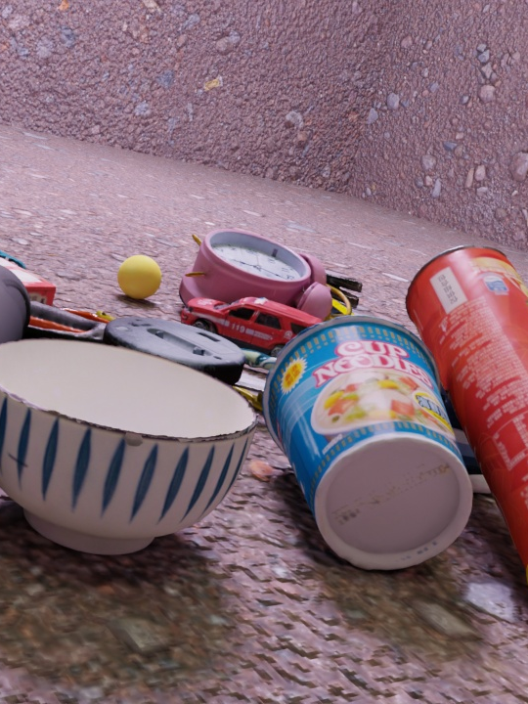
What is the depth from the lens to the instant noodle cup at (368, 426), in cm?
44.3
